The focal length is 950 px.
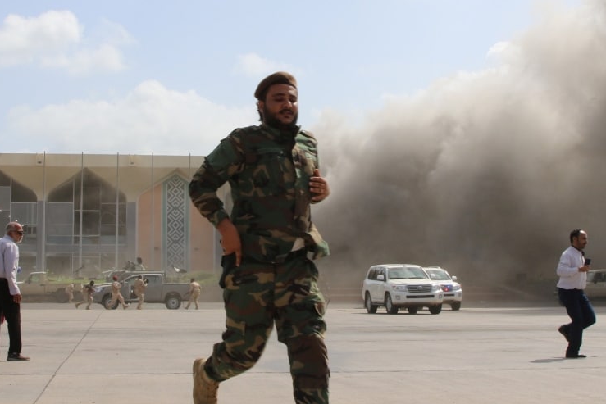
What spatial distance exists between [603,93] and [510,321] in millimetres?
22397

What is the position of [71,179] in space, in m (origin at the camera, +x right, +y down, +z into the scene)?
(-12.88, -1.28, 52.78)

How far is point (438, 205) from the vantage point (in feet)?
147

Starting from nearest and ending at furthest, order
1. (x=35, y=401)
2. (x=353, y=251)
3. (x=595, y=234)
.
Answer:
(x=35, y=401) < (x=595, y=234) < (x=353, y=251)

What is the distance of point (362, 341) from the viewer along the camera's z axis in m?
12.3

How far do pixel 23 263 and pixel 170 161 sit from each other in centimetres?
964

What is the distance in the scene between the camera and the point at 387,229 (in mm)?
46985

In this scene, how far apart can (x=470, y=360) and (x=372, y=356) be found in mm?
1171

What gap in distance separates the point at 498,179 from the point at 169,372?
35509 mm

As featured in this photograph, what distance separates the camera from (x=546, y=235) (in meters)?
42.0

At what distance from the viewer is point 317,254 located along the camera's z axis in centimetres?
410

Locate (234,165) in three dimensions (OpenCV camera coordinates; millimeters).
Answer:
(-294, -158, 4050)

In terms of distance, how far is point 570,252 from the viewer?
10.1m

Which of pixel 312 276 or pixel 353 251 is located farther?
pixel 353 251

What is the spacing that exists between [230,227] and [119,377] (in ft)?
13.9

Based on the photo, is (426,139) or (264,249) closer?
(264,249)

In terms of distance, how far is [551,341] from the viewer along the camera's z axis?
11942mm

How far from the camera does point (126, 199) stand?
2092 inches

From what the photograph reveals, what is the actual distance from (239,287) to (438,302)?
19.7 m

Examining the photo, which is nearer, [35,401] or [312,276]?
[312,276]

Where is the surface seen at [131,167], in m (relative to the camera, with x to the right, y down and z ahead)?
(-9.56, -1.92, 52.86)

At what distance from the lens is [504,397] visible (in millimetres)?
6228

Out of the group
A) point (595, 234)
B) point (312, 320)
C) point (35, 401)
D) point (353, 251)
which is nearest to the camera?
point (312, 320)
